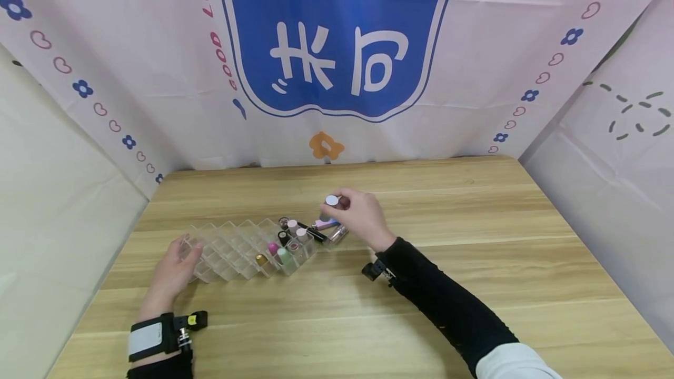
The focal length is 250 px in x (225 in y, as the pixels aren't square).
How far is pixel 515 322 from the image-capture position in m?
0.447

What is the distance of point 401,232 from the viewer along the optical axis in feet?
1.894

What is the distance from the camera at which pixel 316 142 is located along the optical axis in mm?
660

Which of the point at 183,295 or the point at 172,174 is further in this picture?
the point at 172,174

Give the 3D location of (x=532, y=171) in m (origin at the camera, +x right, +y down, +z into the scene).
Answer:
(0.533, -0.060, 0.720)

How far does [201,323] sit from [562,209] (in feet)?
2.668

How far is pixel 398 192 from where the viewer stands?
2.141 feet

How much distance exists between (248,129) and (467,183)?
58.3cm

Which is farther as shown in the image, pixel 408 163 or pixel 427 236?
pixel 408 163

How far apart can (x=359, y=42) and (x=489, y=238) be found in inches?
20.32

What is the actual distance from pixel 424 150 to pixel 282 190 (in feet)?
1.370

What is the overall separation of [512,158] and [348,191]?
0.589 meters

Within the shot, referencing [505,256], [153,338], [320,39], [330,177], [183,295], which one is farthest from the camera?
[330,177]

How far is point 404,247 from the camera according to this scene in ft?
1.275

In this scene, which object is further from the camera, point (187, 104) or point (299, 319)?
point (187, 104)

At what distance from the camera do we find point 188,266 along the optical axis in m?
0.435

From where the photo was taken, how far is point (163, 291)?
1.292ft

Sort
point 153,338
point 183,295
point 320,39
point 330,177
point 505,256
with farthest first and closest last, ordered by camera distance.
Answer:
point 330,177
point 505,256
point 183,295
point 320,39
point 153,338

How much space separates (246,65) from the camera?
0.464 meters

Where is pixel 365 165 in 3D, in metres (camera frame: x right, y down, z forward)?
(0.061, -0.079, 0.734)

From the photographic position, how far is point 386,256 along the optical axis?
1.262 ft

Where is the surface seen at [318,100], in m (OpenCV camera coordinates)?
(-0.057, -0.214, 0.543)

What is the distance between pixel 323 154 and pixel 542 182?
1.938 ft
